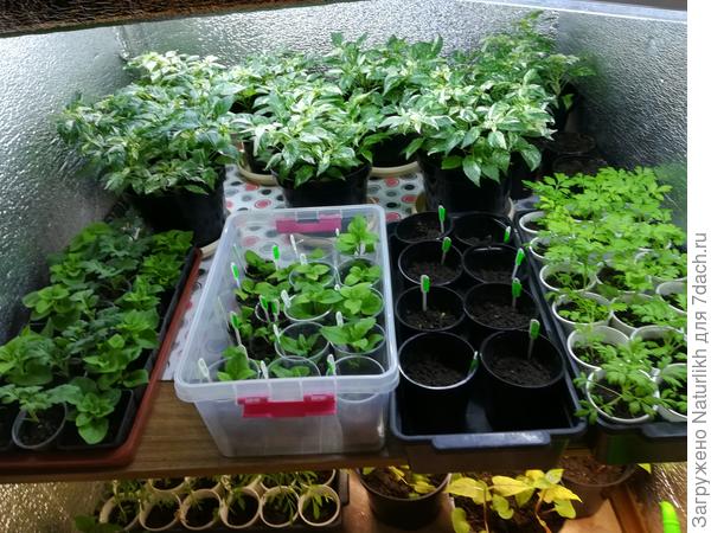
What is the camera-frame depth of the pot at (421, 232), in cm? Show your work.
Edges: (392, 234), (451, 222)
Real size across the line of sight ≈ 10.9 cm
Apparent size = sqrt((451 - 392)^2 + (234 - 222)^2) = 60 px
Focal length ≈ 530 px
Depth = focal length * real size / apparent size = 530 * 10.9 / 60 = 96.3 cm
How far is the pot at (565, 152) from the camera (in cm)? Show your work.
Edges: (543, 148), (595, 148)
Real size across the line of sight ≈ 11.0 cm
Apparent size = 595 - 543 = 52 px
Depth = focal length * real size / apparent size = 530 * 11.0 / 52 = 112.1 cm
